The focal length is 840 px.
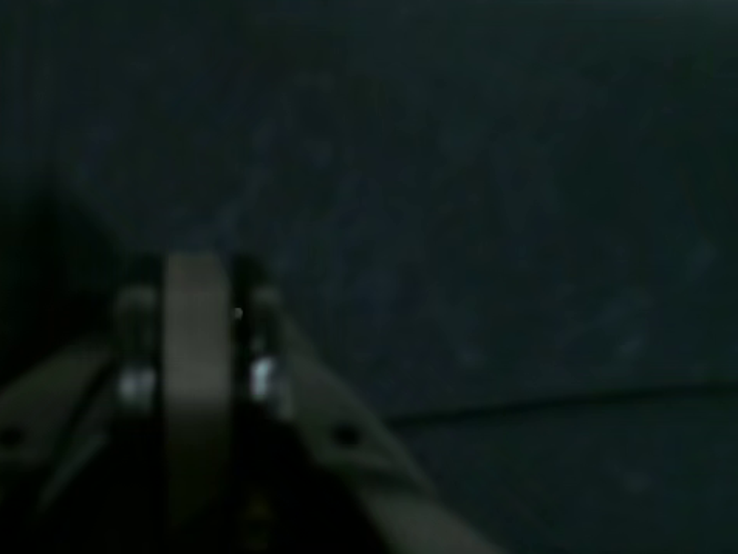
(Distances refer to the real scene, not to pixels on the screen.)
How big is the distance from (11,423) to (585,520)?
0.387 feet

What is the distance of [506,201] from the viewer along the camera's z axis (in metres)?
0.160

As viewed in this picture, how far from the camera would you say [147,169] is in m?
0.139

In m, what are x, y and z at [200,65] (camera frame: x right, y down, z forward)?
(-0.029, -0.036, 0.142)

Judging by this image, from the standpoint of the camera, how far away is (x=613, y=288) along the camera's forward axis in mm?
168

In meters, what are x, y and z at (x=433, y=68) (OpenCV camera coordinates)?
(0.010, -0.037, 0.156)

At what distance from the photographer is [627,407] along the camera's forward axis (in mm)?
171

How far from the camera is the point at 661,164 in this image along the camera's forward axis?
6.79 inches

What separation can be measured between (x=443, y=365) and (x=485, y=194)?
3.2 centimetres

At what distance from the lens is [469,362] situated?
158 millimetres

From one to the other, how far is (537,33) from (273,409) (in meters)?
0.100

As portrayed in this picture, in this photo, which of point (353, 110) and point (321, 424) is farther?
point (353, 110)

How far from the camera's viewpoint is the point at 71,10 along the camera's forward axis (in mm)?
135

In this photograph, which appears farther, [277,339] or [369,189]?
[369,189]

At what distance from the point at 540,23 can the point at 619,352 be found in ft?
0.203

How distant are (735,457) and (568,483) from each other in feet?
0.111

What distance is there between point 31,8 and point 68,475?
0.086 meters

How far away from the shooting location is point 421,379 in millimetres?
155

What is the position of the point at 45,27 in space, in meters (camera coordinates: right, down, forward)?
(-0.053, -0.042, 0.133)

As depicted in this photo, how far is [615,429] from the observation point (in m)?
0.170

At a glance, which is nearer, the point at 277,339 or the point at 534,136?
the point at 277,339
